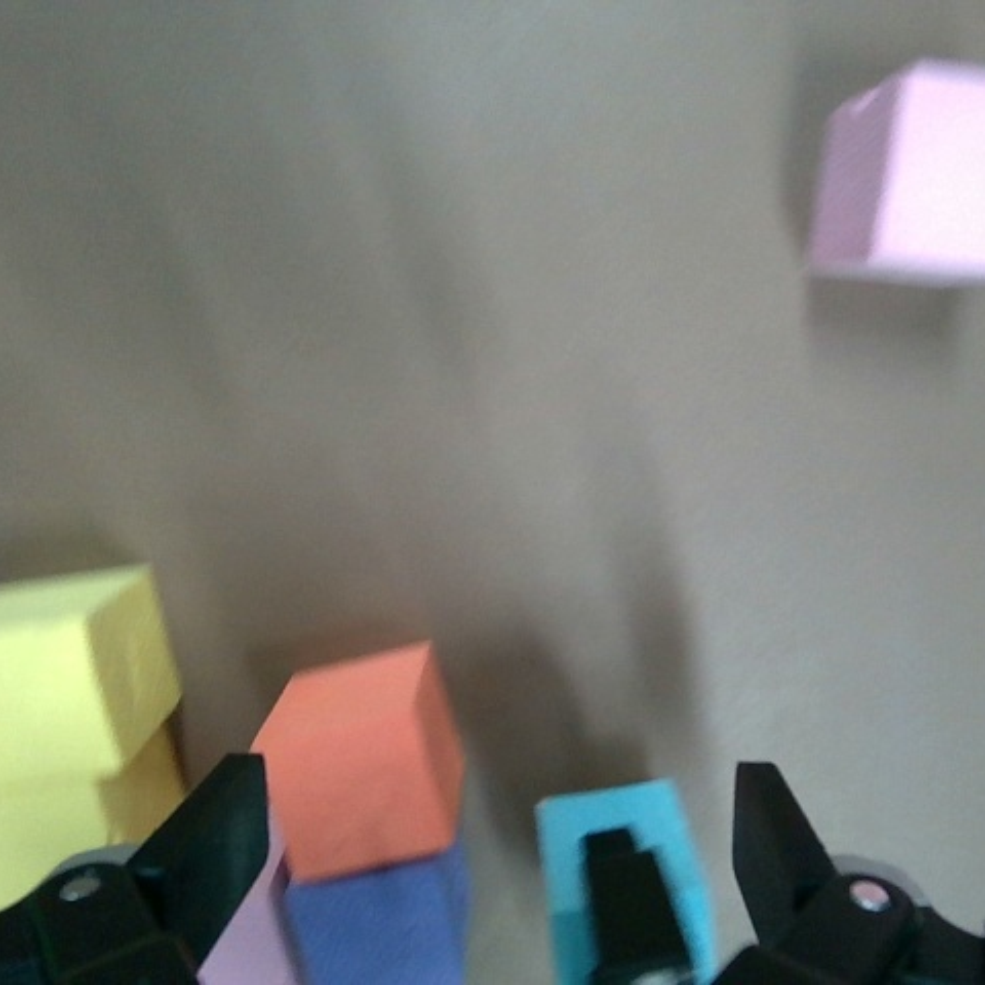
Which side of the pale pink block at (247, 955), left or right in the image, would need padding to protect it from a sideways knock against the yellow block at (46, 678)? Answer in JSON.
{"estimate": "left"}
If this image were split down the middle into two tiles, which tile would lack the pale pink block at (247, 955), right or left? Answer in JSON.
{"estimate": "right"}
If I tell someone standing where the camera is to look right of the orange block at (356, 739) to find the yellow block at (46, 678), is that correct advice? Answer in JSON.
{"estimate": "no"}
If a rail moved the gripper sideways until it reached the orange block at (356, 739), would it carry the gripper right or left in the camera image? Answer in JSON.
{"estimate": "left"}
